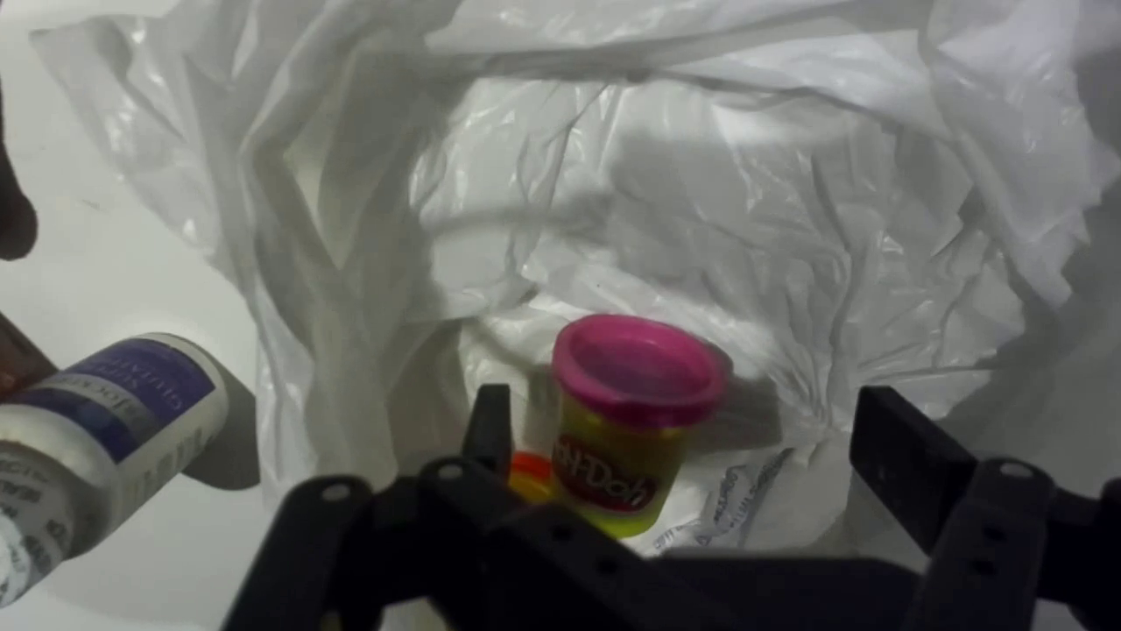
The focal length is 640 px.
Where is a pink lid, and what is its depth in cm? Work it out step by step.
Pixel: (636, 369)
Opposite edges: (554, 349), (722, 395)
Span in pixels = √((722 - 554)² + (395 - 349)²) = 174 px
Physical span ≈ 5.1 cm
Distance = focal length · physical span / span in pixels = 640 · 5.1 / 174 = 18.8 cm
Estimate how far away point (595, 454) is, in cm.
19.4
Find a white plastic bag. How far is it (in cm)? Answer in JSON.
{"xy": [776, 173], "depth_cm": 19.1}
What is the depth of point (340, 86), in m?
0.18
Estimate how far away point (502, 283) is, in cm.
20.7
